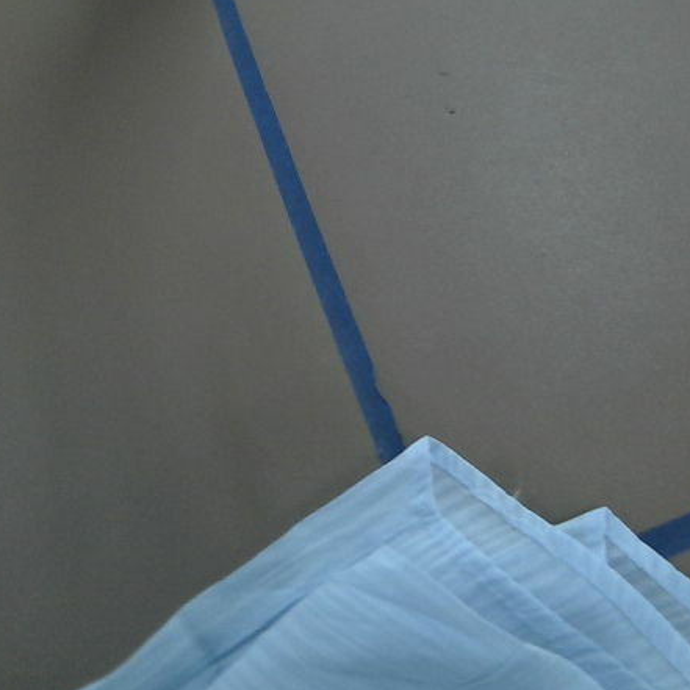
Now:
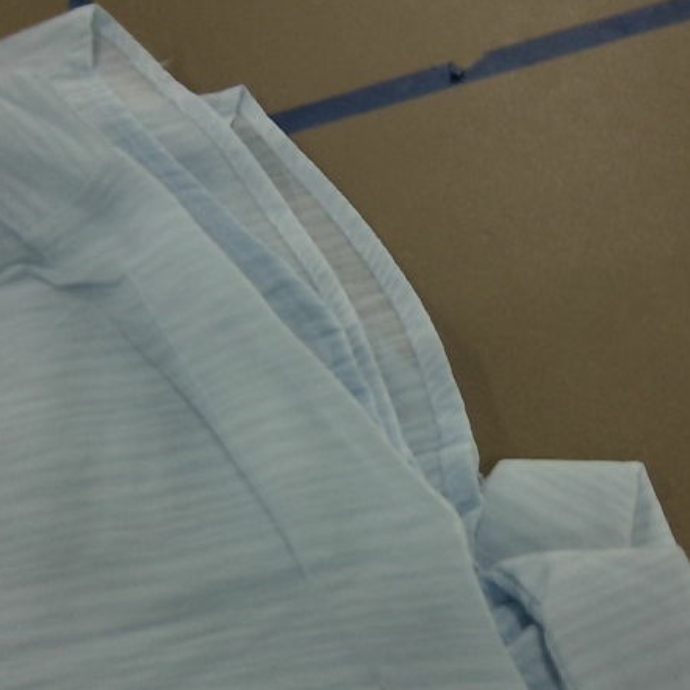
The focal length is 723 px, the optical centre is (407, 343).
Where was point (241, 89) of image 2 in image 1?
[605, 512]
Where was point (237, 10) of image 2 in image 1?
[557, 399]
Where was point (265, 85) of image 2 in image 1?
[621, 495]
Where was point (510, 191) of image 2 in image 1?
out of view
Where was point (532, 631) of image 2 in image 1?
out of view
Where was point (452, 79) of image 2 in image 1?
out of view
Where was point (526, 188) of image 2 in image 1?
out of view
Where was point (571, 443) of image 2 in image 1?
out of view
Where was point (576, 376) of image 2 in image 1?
out of view
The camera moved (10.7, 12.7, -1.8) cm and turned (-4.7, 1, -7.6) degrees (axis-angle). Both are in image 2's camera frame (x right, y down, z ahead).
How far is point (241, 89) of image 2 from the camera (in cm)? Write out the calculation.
Same point in image 1: (605, 512)
Lens distortion: small
With the camera's turn undone = (605, 512) rotated by (4.7, -1, 7.6) degrees = (569, 473)
Disparity in y = 473 − 89 = 384 px
Pixels from centre = 473 − 343 = 130 px
Depth = (focal length × move down − pixels from centre × move ahead) ÷ disparity = (723 × 12.7 − 130 × (-1.8)) ÷ 384 = (9182.1 − (-234)) ÷ 384 = 9416.1 ÷ 384 = 24.5 cm
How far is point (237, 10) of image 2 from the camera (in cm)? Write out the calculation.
Same point in image 1: (557, 399)
Lens distortion: small
With the camera's turn undone = (557, 399) rotated by (4.7, -1, 7.6) degrees = (539, 358)
Disparity in y = 358 − 10 = 348 px
Pixels from centre = 358 − 343 = 15 px
Depth = (focal length × move down − pixels from centre × move ahead) ÷ disparity = (723 × 12.7 − 15 × (-1.8)) ÷ 348 = (9182.1 − (-27)) ÷ 348 = 9209.1 ÷ 348 = 26.5 cm
